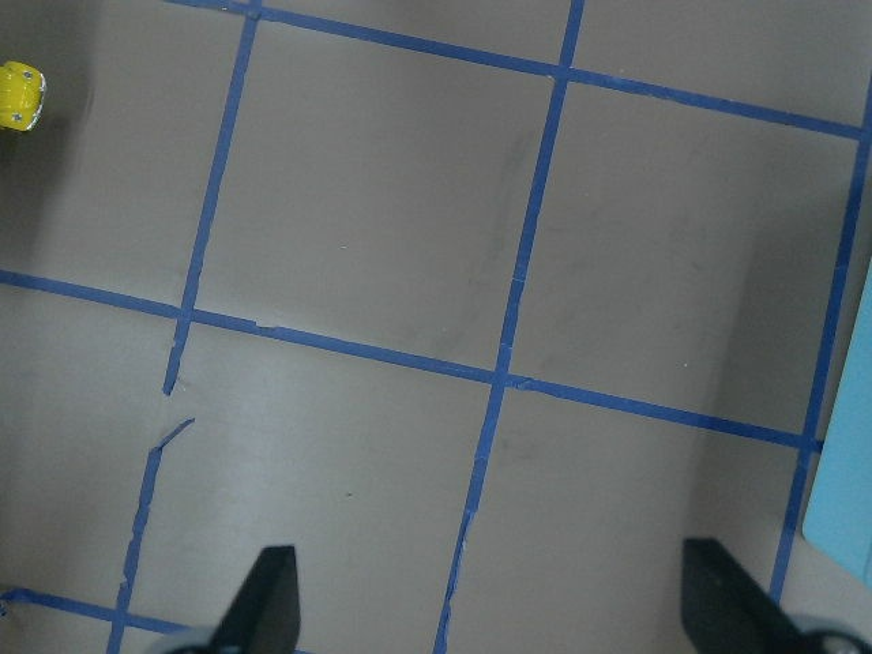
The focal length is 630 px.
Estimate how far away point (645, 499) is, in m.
0.484
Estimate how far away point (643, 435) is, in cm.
48.4
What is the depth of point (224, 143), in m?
0.491
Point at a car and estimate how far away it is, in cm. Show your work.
Location: (22, 82)
Opposite edges: (23, 63), (23, 131)
Apparent size = 131 - 63 = 68 px
Real size ≈ 4.9 cm
Depth = focal length * real size / apparent size = 630 * 4.9 / 68 = 45.4 cm
